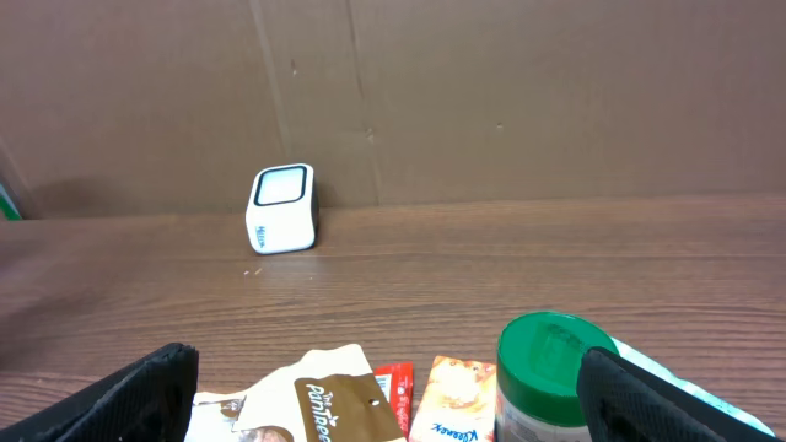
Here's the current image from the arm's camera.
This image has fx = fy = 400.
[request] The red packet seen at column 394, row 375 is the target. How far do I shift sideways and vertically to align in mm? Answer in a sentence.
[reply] In the plane at right angles to the fingers, the tool must move to align with the red packet seen at column 394, row 375 by 3 millimetres right and 175 millimetres down.
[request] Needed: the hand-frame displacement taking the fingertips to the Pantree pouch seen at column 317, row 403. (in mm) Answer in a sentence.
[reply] Measured from the fingertips in the gripper frame, the Pantree pouch seen at column 317, row 403 lies 52 millimetres left, 166 millimetres down and 132 millimetres forward.
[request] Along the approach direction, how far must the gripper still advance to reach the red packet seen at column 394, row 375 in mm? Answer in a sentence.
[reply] For the fingertips to be even with the red packet seen at column 394, row 375, the arm must advance 167 millimetres.
